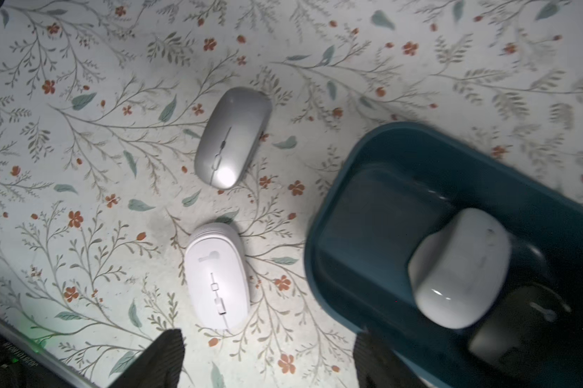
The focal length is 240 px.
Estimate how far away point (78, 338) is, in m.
0.25
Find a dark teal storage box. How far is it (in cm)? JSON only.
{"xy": [379, 173], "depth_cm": 25.5}
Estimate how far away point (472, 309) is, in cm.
20.6
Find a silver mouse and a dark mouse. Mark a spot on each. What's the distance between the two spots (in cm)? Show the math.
Silver mouse: at (233, 137), depth: about 24.4 cm
Dark mouse: at (515, 322), depth: about 20.4 cm
Difference in the image plane: about 29.6 cm
Depth difference = 24.4 - 20.4 = 4.0 cm
Straight-line distance = sqrt(difference in the image plane^2 + depth difference^2) = sqrt(29.6^2 + 4.0^2) = 29.9 cm
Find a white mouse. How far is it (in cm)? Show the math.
Pixel: (218, 274)
Edge pixels: (186, 282), (246, 273)
Size in the image = sqrt((246 - 186)^2 + (282 - 273)^2) = 61 px
Actual size: about 5.7 cm
Distance from the camera = focal length * actual size / size in the image = 240 * 5.7 / 61 = 22.4 cm
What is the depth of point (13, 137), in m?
0.29
